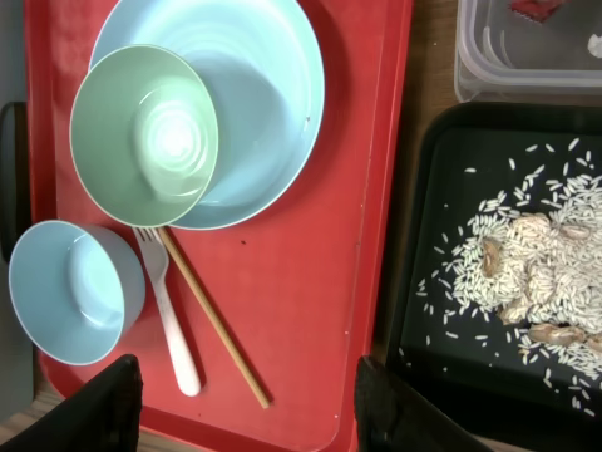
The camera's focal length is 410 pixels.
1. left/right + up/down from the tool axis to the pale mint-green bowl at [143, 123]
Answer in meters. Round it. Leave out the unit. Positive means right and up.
(-0.08, 0.01)
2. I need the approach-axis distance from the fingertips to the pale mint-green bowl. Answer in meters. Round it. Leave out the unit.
0.25
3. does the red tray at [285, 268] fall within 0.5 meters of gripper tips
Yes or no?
Yes
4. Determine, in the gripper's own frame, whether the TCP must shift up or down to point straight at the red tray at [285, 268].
down
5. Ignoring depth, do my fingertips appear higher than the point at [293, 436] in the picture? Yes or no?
Yes
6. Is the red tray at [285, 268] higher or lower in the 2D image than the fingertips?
Higher
